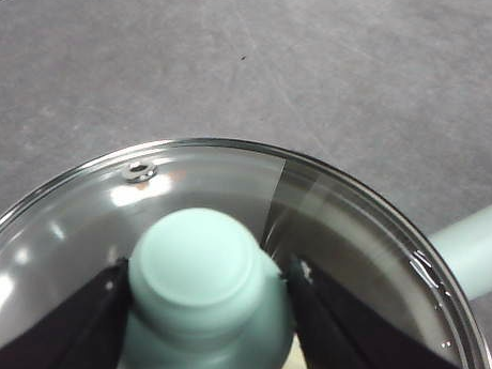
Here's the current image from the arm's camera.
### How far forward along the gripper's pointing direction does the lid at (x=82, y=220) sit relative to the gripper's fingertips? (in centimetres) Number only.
4.7

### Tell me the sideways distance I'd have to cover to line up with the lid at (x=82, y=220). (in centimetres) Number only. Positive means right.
-4.6

